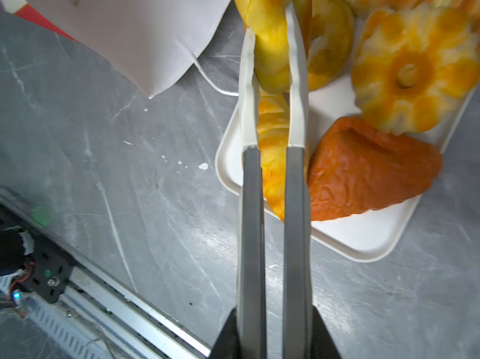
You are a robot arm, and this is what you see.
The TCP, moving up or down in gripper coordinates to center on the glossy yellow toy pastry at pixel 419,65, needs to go 0.087 metres up.
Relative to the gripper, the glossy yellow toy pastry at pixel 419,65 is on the right.
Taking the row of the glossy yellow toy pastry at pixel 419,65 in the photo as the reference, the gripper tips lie below it.
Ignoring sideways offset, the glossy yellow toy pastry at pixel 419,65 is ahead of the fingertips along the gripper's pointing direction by 0.130 metres.
